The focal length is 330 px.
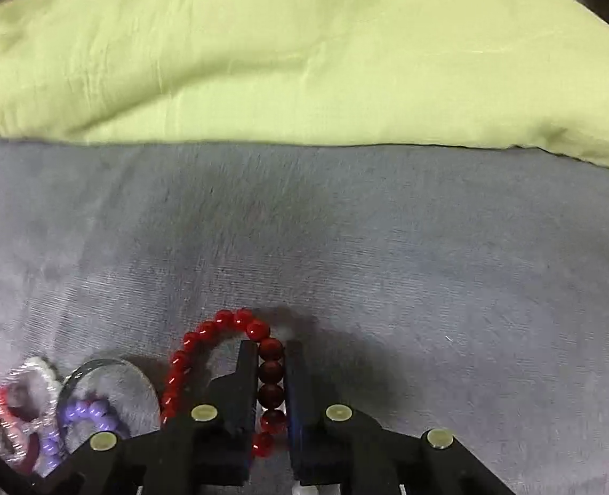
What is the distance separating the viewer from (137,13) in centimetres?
15.4

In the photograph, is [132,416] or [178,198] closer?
[132,416]

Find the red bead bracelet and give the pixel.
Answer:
[197, 342]

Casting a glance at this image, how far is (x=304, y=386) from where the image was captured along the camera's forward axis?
0.09 meters

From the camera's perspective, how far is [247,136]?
0.19 metres

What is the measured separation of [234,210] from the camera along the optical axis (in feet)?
0.56

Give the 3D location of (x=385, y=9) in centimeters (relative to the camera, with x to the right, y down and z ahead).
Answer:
(5.9, -15.8, 17.2)

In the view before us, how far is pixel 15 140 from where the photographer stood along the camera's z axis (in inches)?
9.51

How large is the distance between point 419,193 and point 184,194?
13.1 cm

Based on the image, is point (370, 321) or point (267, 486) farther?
point (370, 321)

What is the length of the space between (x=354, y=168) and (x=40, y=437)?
0.23 metres

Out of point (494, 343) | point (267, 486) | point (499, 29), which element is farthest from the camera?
point (499, 29)

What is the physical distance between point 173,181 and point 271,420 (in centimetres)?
14.6

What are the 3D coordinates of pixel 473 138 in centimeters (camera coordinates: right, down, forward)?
(10.4, -6.7, 17.4)

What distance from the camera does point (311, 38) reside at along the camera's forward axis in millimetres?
171

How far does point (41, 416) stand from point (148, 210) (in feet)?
0.44

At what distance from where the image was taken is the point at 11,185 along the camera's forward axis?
0.20m

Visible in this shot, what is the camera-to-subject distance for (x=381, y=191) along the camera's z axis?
0.17 m
